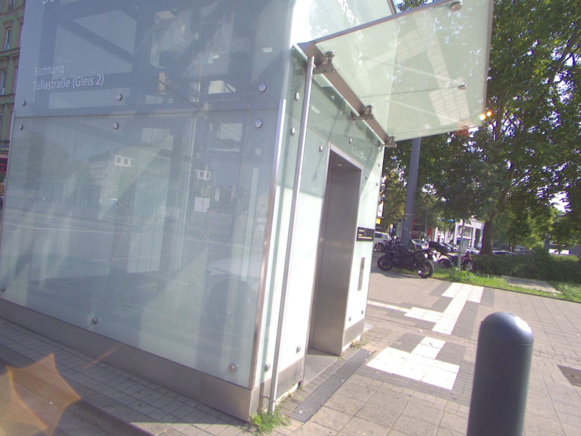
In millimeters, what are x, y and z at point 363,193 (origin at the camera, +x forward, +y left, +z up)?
(4114, -848, 272)

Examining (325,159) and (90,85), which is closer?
(325,159)

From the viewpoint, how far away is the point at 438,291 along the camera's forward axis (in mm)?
9576

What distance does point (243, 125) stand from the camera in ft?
8.58

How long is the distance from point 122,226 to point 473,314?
6996 mm

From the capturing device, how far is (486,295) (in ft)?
31.4

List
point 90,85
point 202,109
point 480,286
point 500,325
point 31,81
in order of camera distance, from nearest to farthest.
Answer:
point 202,109, point 90,85, point 31,81, point 500,325, point 480,286

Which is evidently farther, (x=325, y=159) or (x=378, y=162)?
(x=378, y=162)

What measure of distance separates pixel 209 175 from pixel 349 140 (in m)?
1.62

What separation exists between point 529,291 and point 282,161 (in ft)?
38.8

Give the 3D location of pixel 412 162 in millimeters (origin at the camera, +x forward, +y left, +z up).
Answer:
(15116, -5211, 2273)

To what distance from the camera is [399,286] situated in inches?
381

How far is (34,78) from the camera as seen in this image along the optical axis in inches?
152

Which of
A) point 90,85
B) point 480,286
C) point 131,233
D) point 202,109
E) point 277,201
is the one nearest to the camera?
point 277,201

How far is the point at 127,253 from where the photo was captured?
10.1 feet

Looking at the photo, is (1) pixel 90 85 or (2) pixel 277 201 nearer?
(2) pixel 277 201

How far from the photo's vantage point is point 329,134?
318cm

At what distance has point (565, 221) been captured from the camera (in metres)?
29.9

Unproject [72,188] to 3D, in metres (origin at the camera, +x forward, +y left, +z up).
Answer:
(3.49, 2.06, 0.26)

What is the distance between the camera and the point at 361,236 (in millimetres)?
4251

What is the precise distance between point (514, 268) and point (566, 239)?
48.0 ft

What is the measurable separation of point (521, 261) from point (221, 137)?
75.1ft

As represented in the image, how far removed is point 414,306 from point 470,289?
3.89 meters
